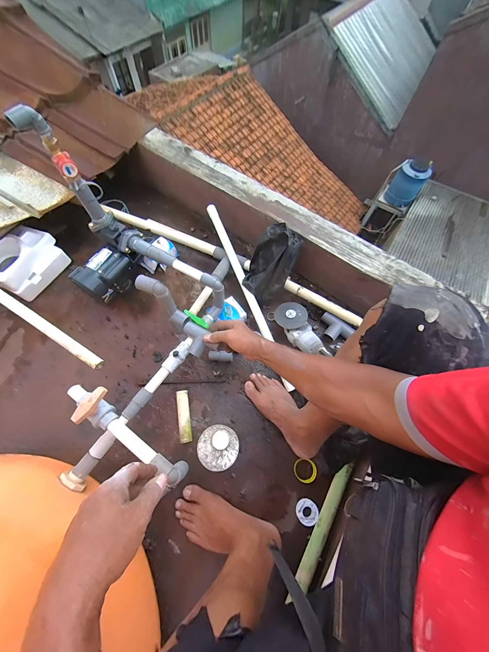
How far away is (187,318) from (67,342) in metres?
0.284

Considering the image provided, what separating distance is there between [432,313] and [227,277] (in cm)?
62.8

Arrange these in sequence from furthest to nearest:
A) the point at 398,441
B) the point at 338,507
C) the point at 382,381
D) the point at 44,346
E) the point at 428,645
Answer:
the point at 44,346
the point at 338,507
the point at 382,381
the point at 398,441
the point at 428,645

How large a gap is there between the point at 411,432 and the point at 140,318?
77.3cm

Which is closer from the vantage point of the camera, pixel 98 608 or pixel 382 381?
pixel 98 608

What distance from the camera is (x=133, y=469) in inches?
12.32

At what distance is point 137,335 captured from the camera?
30.86 inches

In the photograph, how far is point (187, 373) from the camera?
73.5 centimetres

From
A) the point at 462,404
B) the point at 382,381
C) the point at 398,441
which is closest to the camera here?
the point at 462,404

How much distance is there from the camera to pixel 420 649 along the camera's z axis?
18.8 centimetres

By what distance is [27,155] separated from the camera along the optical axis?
2.696 feet

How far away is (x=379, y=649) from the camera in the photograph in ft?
0.689

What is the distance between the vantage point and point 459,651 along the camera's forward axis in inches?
6.57

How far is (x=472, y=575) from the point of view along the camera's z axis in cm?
20.2

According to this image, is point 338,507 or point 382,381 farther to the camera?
point 338,507

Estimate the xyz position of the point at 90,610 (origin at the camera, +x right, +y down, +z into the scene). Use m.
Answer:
(-0.120, 0.223, 0.188)

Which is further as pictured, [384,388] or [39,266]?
[39,266]

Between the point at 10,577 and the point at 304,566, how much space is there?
53.6 centimetres

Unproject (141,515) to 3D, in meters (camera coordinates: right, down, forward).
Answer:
(-0.108, 0.201, 0.254)

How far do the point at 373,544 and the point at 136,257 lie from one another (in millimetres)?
829

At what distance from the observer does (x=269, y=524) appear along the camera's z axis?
0.576 metres

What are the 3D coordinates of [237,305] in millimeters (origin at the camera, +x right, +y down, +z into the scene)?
(-24, -68, 777)

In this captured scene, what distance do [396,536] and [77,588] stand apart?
0.298 m
